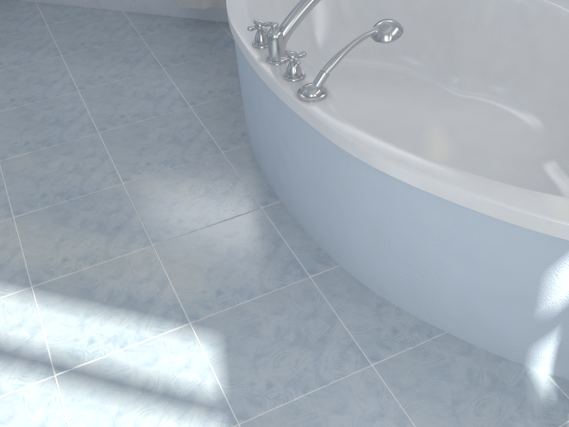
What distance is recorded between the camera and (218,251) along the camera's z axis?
2.05 metres

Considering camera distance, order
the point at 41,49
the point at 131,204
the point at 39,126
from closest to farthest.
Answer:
1. the point at 131,204
2. the point at 39,126
3. the point at 41,49

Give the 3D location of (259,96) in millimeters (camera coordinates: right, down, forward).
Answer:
(-70, -330, 2069)

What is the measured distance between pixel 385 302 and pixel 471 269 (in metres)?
0.32

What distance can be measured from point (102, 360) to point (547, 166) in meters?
1.38

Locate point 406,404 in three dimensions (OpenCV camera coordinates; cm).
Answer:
(27, 42, 161)

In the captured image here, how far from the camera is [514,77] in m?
2.44

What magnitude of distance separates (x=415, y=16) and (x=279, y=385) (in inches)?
61.1

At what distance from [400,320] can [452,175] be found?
0.46 m

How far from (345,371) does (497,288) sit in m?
0.40

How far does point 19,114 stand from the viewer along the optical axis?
2.71 meters

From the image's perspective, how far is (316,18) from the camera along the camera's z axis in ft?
9.00

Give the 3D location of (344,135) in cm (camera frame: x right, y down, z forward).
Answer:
(14, -18, 164)

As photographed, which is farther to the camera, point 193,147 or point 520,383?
point 193,147

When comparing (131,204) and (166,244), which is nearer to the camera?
(166,244)

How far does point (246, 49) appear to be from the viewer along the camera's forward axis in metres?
2.02

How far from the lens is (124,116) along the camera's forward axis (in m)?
2.65

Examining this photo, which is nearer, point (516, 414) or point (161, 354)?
point (516, 414)

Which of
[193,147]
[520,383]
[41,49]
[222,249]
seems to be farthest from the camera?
[41,49]

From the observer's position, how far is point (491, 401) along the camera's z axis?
159cm

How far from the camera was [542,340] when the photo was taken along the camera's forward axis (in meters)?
1.58

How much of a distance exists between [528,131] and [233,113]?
1.01 meters

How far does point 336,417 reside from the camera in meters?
1.60
